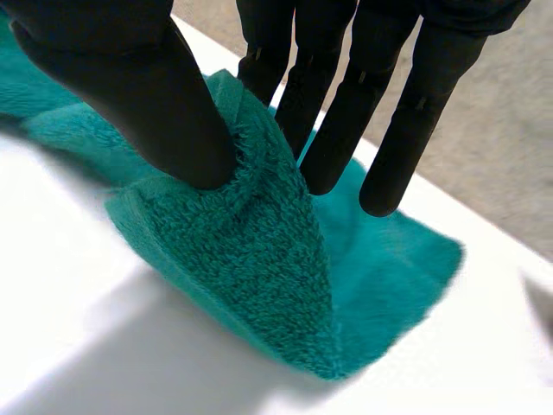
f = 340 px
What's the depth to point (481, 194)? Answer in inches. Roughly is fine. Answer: About 24 in.
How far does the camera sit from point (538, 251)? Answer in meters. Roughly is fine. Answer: 0.59 m.
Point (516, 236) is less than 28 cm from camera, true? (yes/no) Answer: No.
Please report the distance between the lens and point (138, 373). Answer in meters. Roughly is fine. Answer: Around 0.16 m.
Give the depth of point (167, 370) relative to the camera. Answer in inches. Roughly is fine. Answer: Point (167, 370) sits about 6 in away.
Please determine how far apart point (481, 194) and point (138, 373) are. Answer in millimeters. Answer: I'd say 641 mm.
